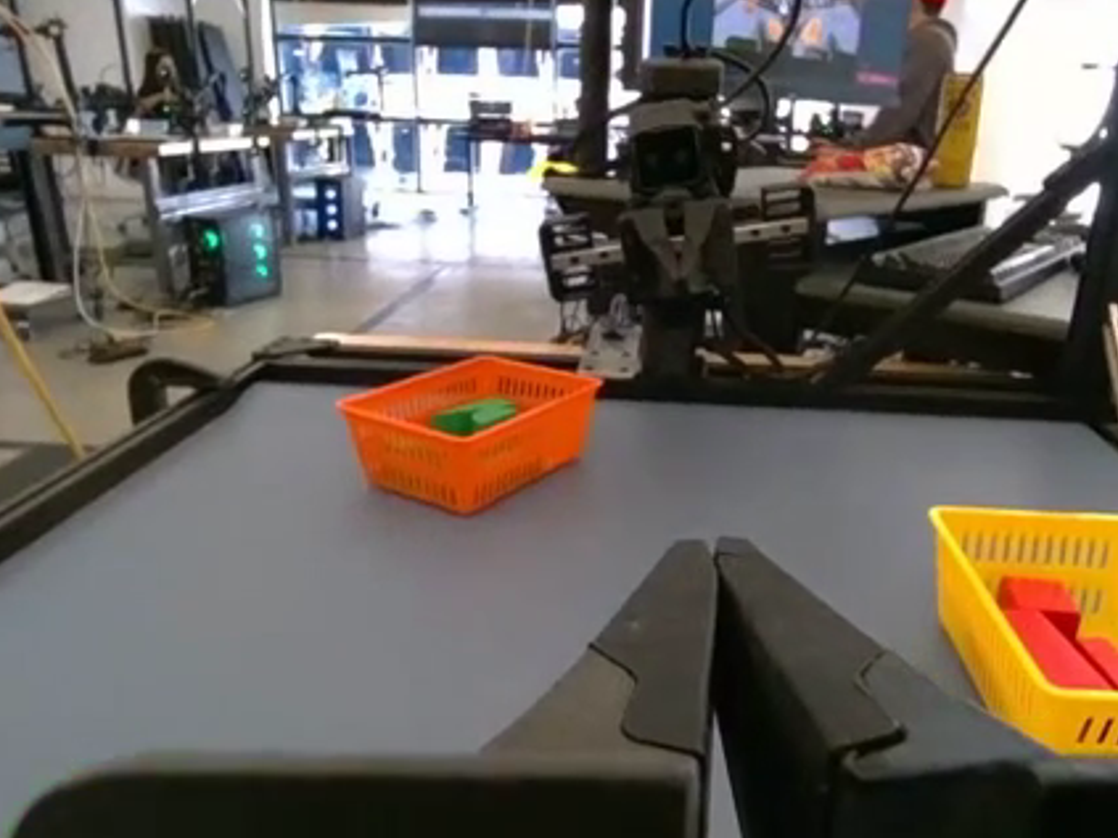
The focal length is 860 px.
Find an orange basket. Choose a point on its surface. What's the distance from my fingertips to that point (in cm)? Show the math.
Where the fingertips would meet: at (708, 589), depth ≈ 11.0 cm
Orange basket: at (469, 458), depth ≈ 50.9 cm
Ahead = object depth − fingertip depth = 50.9 − 11.0 = 39.9 cm
Right of the fingertips ≈ -10.5 cm
Down from the fingertips ≈ -0.8 cm
Straight-line distance = √(ahead² + right² + down²) = √(39.9² + (-10.5)² + (-0.8)²) = 41.3 cm
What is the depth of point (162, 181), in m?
4.208
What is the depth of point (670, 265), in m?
0.533
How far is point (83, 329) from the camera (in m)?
3.993
